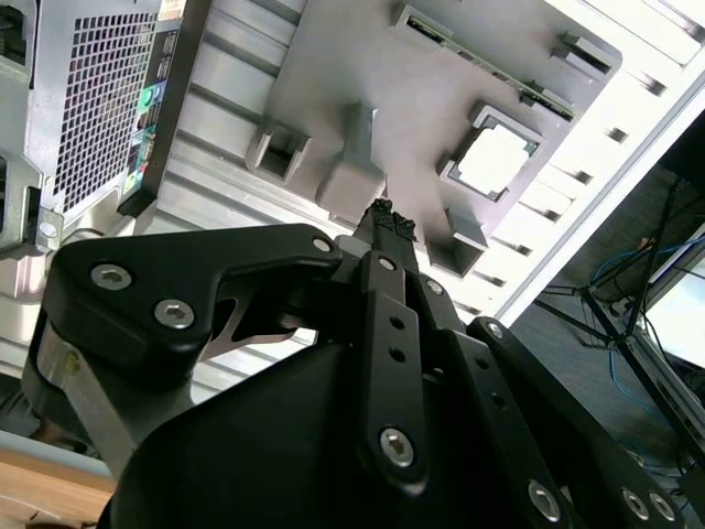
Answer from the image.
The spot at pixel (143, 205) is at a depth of 0.352 metres.
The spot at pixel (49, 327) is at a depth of 0.076 metres.
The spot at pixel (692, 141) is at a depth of 1.133 metres.
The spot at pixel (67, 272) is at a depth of 0.071 metres.
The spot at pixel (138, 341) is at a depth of 0.067 metres.
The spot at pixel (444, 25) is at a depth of 0.302 metres.
